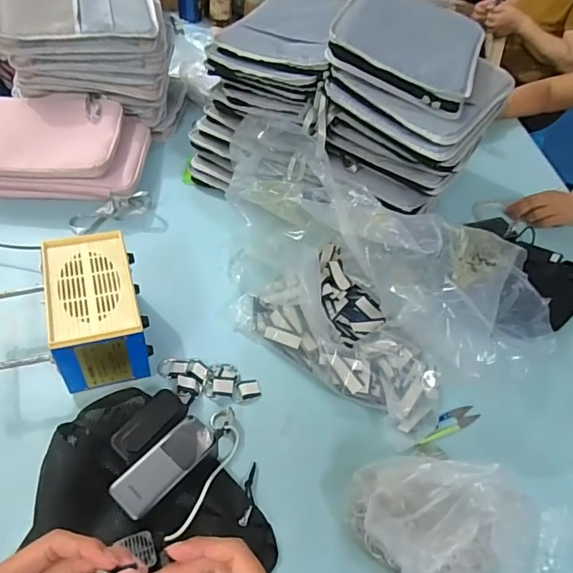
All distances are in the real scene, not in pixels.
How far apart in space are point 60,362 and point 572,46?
1757 mm

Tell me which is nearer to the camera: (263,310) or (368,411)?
(368,411)

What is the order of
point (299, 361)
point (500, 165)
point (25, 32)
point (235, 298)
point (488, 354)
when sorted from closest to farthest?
point (488, 354) → point (299, 361) → point (235, 298) → point (25, 32) → point (500, 165)

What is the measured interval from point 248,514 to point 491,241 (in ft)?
1.764

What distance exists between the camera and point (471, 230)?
2.364 feet

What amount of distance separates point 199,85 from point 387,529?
3.340 ft

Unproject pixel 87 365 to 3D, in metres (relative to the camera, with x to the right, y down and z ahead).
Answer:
(-0.252, 0.101, 0.565)

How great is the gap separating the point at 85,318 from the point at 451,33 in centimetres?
72.5

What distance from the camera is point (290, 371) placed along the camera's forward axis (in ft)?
2.228

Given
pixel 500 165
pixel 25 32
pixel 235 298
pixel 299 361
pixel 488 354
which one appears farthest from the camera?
pixel 500 165

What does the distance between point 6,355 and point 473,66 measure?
2.744 feet

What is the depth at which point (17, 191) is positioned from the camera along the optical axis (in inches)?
33.15

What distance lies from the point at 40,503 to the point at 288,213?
1.735 ft

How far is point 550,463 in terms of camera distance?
0.680 m

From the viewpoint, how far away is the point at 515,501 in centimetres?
44.3

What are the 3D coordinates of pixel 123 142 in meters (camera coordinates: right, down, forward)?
(-0.312, -0.273, 0.887)

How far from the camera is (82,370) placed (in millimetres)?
568

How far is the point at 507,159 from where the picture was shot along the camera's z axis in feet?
3.938

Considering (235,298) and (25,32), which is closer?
(235,298)

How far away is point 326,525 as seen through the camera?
0.536 m

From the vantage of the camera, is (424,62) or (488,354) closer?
(488,354)

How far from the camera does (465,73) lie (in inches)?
29.56

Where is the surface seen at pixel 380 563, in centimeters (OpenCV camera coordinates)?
(10.8, 31.9, 52.2)
